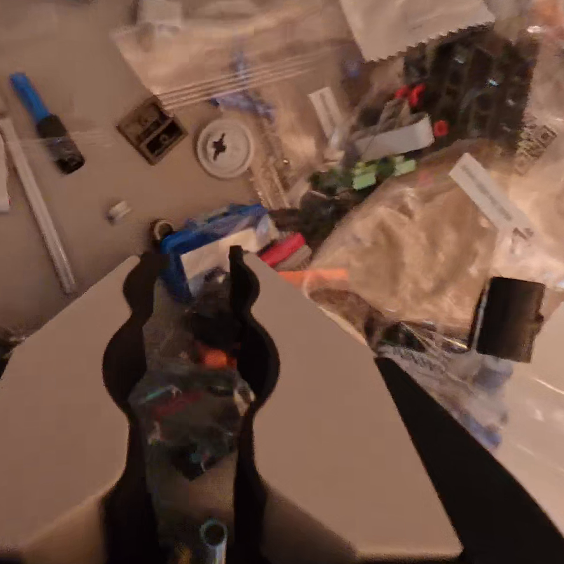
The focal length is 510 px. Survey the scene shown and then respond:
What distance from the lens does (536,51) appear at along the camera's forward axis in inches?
6.99

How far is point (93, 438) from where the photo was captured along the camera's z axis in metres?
0.073

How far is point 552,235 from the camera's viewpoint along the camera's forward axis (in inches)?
6.82

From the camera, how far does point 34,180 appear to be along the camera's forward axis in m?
0.146

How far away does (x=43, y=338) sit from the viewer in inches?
3.56

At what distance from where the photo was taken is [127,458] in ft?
0.231

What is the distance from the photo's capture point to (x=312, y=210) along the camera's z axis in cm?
17.0

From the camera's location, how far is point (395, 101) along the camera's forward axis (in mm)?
176

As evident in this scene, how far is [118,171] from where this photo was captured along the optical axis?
15.8 cm

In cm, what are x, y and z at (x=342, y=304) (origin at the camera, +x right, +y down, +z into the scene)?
(1.6, 0.7, 15.7)
